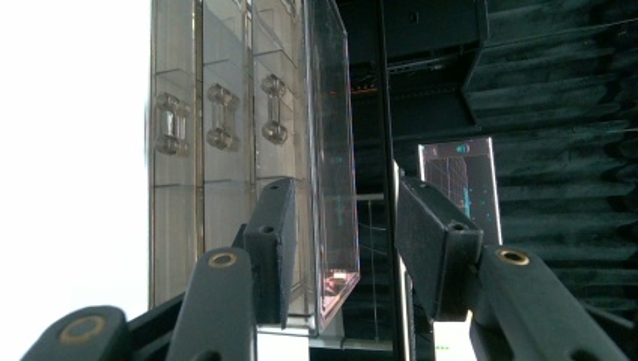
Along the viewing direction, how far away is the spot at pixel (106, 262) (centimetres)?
16.8
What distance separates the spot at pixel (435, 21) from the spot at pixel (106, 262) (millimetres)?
1548
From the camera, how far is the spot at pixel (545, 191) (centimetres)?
172.3
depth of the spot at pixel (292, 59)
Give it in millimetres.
181
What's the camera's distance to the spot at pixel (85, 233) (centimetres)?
15.8
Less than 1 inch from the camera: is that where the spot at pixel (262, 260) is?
Nope
